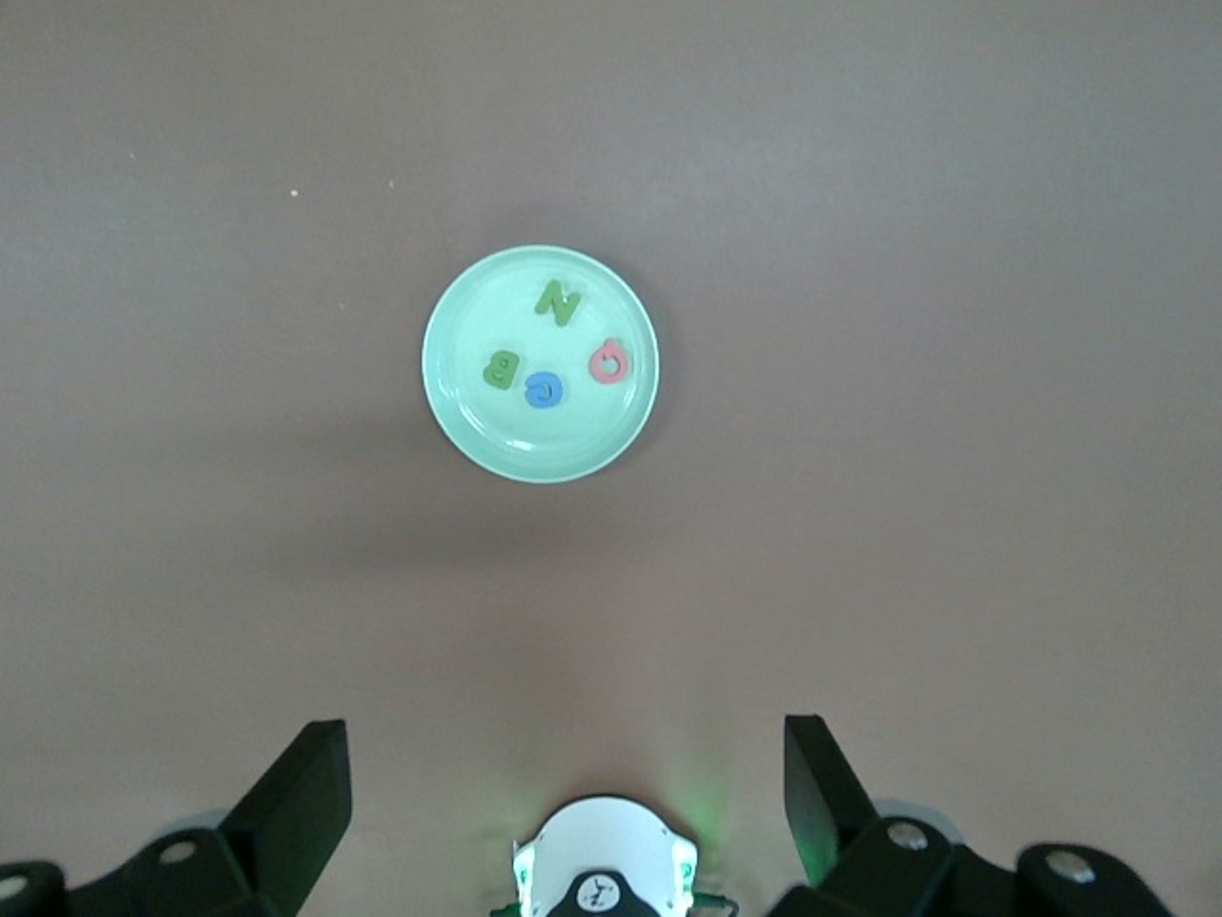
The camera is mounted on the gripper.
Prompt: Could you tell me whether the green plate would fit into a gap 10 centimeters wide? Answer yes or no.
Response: no

